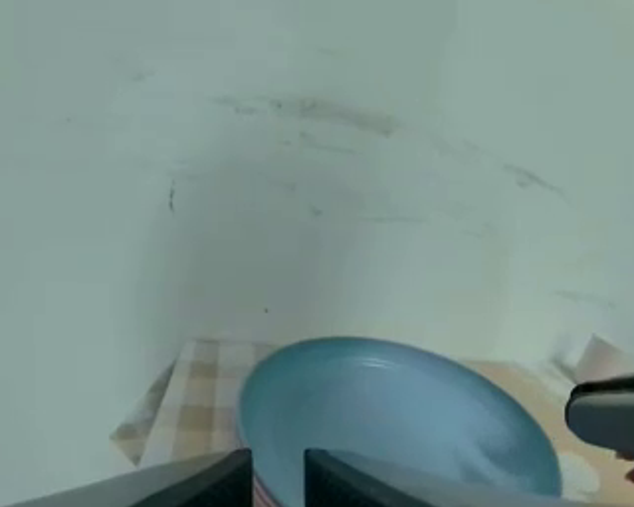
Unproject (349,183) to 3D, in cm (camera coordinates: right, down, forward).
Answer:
(3.7, -8.0, 34.5)

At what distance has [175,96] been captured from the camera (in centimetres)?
28.4

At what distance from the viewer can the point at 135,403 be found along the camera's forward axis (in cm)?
33.2

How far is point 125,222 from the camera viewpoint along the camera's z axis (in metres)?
0.295

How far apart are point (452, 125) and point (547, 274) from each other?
0.289 meters

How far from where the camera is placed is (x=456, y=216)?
383 millimetres

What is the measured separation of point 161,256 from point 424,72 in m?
0.374

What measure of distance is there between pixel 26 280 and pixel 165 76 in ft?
0.978

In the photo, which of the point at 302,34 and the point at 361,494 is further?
the point at 302,34

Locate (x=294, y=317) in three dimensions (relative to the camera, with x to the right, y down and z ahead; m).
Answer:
(-0.027, 0.079, 0.361)

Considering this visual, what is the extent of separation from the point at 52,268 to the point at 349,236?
0.364m

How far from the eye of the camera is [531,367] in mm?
448

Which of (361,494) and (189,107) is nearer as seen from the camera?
(361,494)

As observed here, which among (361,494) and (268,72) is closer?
(361,494)

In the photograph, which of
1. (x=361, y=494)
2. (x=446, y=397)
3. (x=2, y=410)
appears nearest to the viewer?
(x=361, y=494)

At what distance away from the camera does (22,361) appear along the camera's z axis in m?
0.283

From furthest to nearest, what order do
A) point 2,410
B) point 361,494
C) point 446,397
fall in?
1. point 2,410
2. point 446,397
3. point 361,494

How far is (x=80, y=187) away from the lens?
0.275m

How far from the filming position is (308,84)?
1.026ft

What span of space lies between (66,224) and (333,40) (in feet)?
1.194

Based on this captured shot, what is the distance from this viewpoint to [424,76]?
13.26 inches

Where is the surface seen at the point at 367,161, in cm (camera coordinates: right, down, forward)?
(5.8, -10.5, 34.4)

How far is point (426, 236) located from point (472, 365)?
0.709 ft
